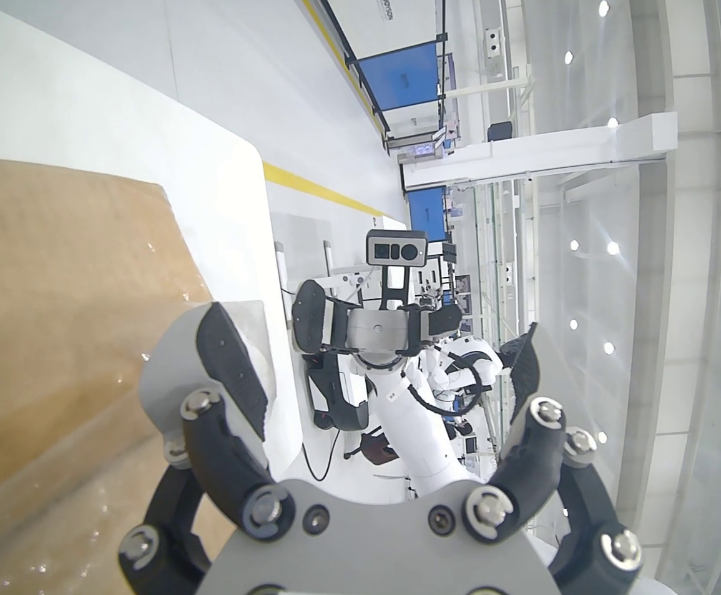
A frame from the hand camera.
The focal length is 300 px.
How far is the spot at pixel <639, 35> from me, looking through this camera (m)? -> 3.318 metres
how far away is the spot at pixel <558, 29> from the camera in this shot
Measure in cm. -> 444.6 centimetres
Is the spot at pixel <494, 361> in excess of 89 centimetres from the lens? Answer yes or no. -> yes
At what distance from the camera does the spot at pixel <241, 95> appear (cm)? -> 158.4 centimetres
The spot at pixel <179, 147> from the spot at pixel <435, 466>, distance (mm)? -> 524 millimetres
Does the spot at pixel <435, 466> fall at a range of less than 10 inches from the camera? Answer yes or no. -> no
